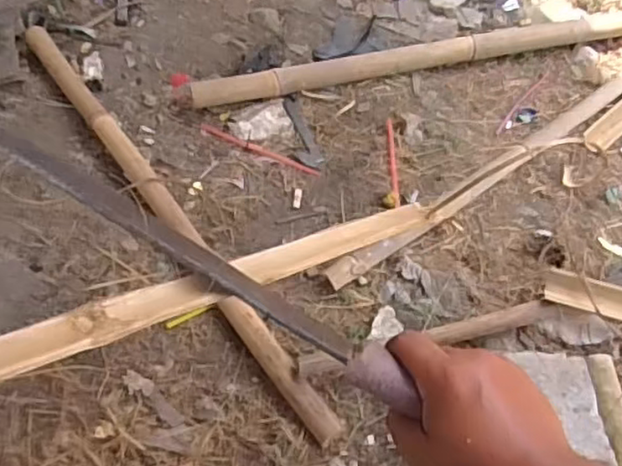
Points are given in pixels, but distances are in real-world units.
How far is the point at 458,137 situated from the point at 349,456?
22.20 inches

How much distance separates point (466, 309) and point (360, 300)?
0.149 metres

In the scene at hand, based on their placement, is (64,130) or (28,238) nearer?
(28,238)

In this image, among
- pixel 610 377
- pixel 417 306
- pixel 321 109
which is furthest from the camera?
pixel 321 109

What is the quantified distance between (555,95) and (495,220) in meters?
0.339

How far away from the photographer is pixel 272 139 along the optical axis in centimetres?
112.4

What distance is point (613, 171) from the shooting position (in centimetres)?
106.8

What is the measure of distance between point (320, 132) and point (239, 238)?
0.256 m

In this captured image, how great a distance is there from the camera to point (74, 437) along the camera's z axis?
80.7cm

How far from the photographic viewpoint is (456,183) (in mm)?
1045

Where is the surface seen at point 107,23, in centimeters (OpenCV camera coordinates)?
(-39.0, -40.3, 127.2)

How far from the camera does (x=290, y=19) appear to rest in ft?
4.235

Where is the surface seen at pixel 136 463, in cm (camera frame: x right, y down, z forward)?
(-20.8, 27.5, 80.6)

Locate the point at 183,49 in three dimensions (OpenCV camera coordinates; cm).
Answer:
(-24.0, -34.5, 124.1)

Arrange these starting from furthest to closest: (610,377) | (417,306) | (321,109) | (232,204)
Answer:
1. (321,109)
2. (232,204)
3. (417,306)
4. (610,377)

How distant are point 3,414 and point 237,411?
28.4 centimetres

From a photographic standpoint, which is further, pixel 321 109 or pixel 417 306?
pixel 321 109

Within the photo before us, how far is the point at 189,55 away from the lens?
123.2cm

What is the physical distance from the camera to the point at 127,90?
1.172m

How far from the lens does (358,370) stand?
407mm

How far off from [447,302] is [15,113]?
29.92 inches

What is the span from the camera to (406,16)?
1.345 meters
